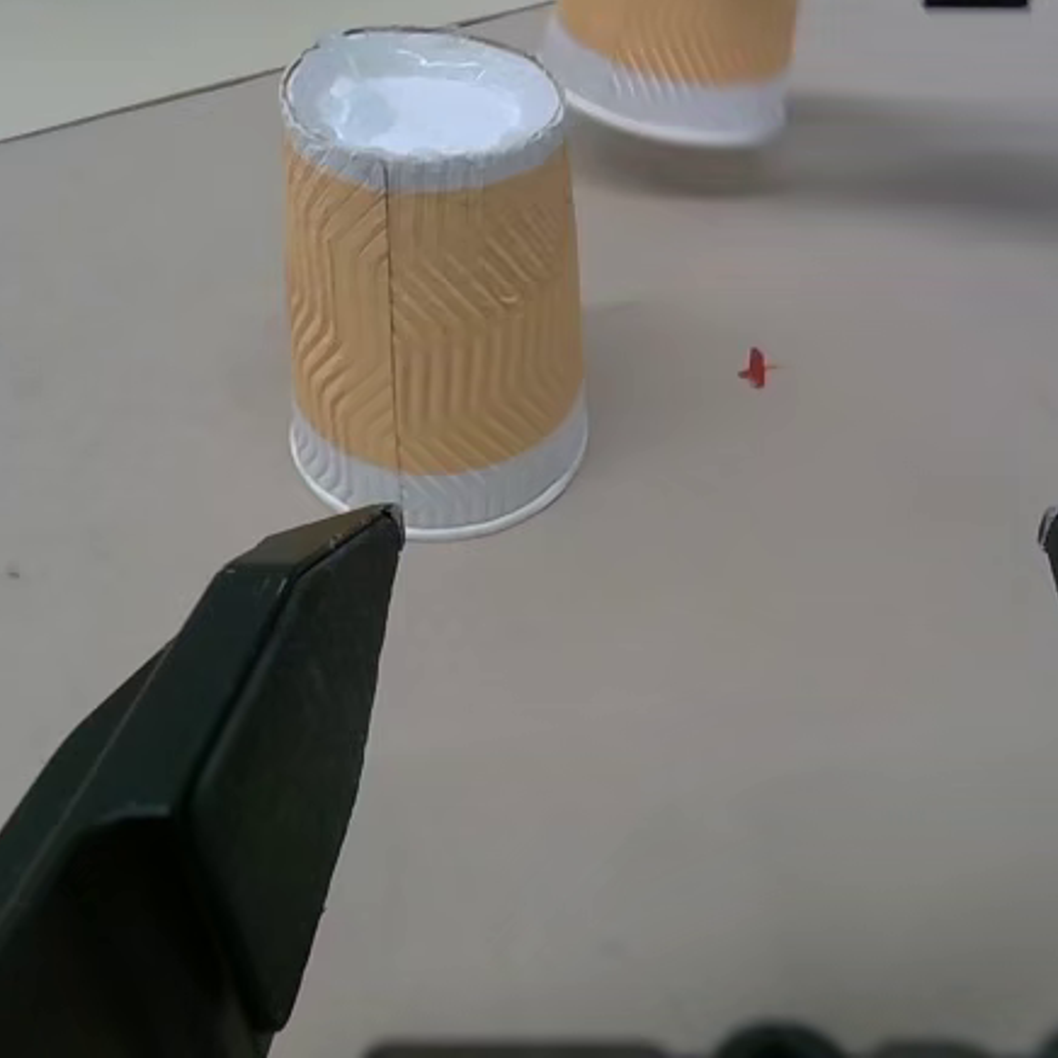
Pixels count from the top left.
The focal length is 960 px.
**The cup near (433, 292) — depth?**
181 mm

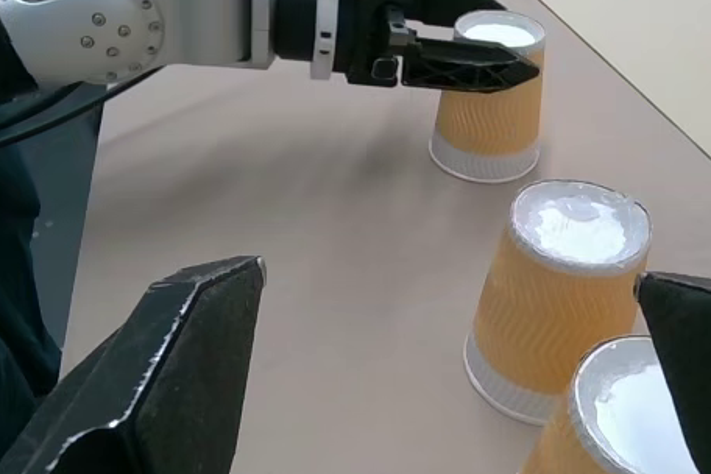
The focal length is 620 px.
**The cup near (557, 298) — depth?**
223 mm

